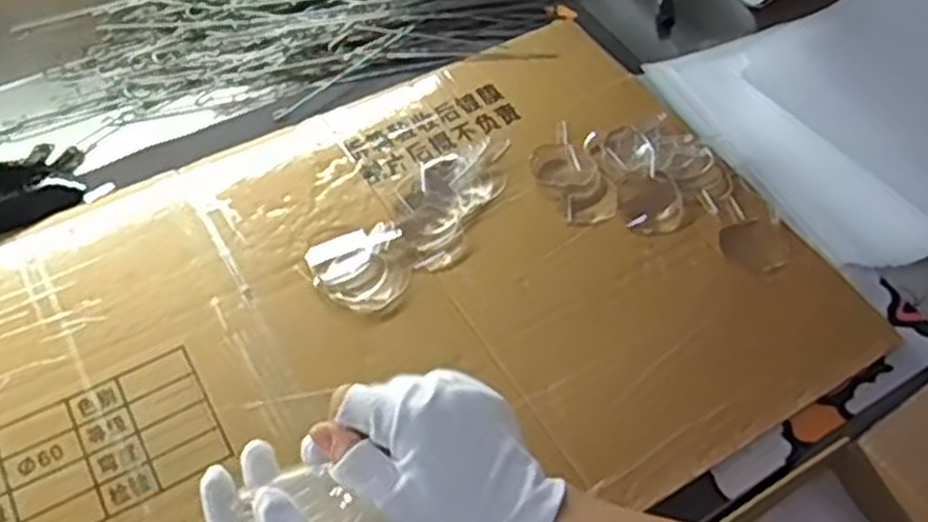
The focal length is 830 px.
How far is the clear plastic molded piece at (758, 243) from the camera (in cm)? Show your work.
Opposite edges: (719, 246), (789, 246)
Physical size ≈ 5.3 cm
Apparent size = 789 - 719 = 70 px
Depth = focal length × physical size / apparent size = 830 × 5.3 / 70 = 62.8 cm
